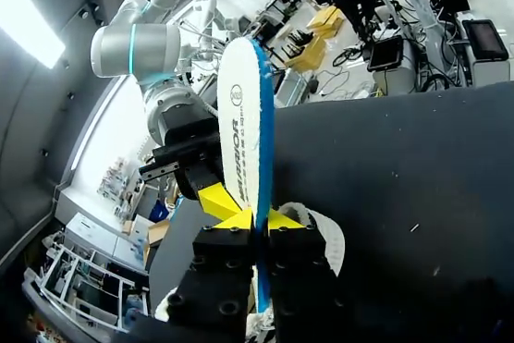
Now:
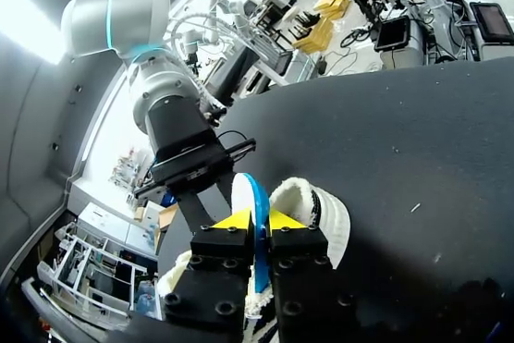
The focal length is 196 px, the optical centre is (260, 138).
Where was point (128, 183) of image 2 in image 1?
[117, 195]
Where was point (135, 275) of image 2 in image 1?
[123, 288]
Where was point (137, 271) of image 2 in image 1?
[125, 284]
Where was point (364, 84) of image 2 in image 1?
[363, 110]
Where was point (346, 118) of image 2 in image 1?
[345, 143]
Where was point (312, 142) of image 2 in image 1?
[311, 166]
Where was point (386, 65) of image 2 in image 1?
[379, 84]
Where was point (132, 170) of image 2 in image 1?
[121, 183]
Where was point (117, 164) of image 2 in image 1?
[106, 175]
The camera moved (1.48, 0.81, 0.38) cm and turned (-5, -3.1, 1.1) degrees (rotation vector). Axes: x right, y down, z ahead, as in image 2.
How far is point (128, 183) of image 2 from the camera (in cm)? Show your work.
In image 1: (117, 195)
Lens distortion: too large to triangulate
Estimated depth ≈ 401.5 cm
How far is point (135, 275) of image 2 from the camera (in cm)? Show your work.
In image 1: (123, 288)
Lens distortion: too large to triangulate
Estimated depth ≈ 214.3 cm
